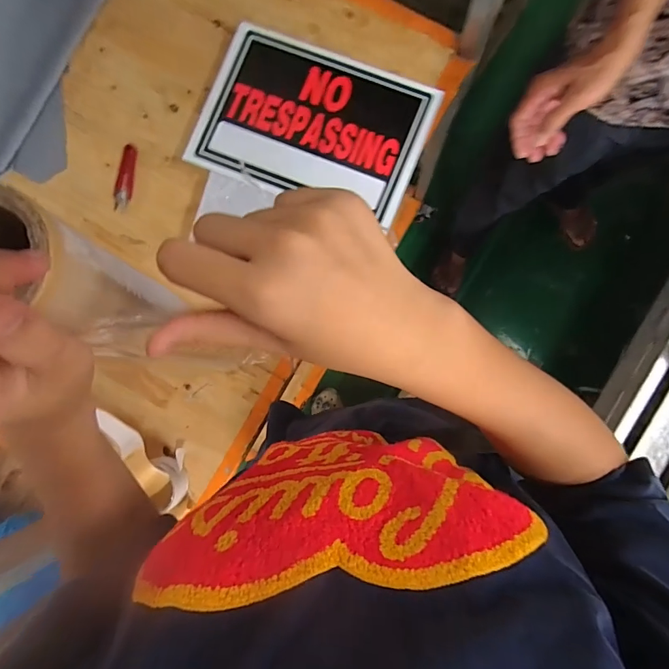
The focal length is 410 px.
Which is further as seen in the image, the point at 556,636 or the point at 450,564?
the point at 450,564

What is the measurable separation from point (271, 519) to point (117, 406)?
573mm

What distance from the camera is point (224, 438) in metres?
0.66

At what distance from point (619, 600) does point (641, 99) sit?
0.71 meters

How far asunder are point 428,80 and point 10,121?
755 millimetres

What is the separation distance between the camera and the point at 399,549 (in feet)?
0.67

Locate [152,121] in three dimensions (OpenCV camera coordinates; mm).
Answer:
(-324, -380, 733)

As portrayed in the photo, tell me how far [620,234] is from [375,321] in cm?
156.5

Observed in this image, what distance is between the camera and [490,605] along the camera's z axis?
17.7 centimetres

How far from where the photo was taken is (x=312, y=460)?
285 mm

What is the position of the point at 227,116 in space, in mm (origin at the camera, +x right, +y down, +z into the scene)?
(-177, -358, 676)

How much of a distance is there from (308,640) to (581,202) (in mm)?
1567

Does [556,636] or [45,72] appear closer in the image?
[556,636]

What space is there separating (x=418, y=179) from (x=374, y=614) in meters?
1.22

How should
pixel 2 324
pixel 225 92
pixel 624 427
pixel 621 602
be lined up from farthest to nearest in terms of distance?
1. pixel 225 92
2. pixel 624 427
3. pixel 621 602
4. pixel 2 324

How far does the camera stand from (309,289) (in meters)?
0.17

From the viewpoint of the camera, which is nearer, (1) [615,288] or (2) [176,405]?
(2) [176,405]

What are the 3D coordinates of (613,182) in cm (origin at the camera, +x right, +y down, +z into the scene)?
(89.6, -48.8, 132.1)

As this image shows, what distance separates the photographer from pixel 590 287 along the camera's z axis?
147.4 centimetres

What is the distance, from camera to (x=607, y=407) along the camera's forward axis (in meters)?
0.62

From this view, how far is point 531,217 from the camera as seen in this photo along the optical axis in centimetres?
140.1

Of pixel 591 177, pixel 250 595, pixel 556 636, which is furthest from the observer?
pixel 591 177

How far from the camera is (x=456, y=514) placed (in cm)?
21.6
